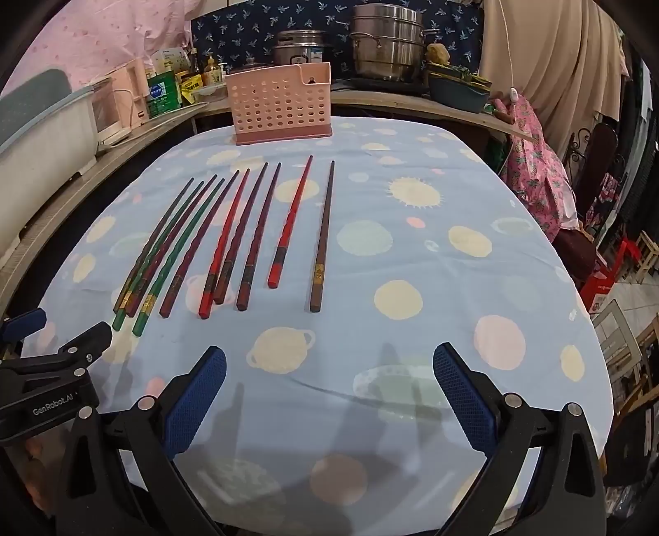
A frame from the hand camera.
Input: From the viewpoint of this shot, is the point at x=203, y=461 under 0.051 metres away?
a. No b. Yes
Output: a
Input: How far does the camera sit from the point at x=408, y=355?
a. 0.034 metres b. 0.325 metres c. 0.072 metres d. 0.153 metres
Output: d
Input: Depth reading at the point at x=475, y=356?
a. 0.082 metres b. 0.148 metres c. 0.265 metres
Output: b
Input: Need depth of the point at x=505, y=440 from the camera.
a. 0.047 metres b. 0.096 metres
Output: a
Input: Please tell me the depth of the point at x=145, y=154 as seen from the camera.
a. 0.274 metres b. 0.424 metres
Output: b
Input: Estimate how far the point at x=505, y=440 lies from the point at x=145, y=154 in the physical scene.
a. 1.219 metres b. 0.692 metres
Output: b
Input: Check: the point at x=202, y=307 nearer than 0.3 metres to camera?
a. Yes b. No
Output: a
